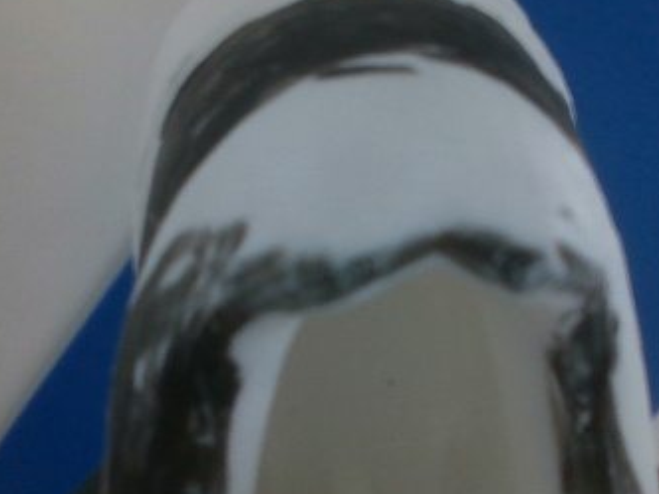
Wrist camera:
From the viewpoint of this photo, the point at (415, 423) is 97 mm away.
Judging by eye, the shoe near (370, 286) is 80 mm from the camera.
Along the camera's viewing axis, the point at (487, 306) is 92 mm out.
Given the point at (342, 252) and the point at (165, 139), the farther one from the lens is the point at (165, 139).
Relative to the camera, the point at (266, 34) sits at a depth of 115 mm.
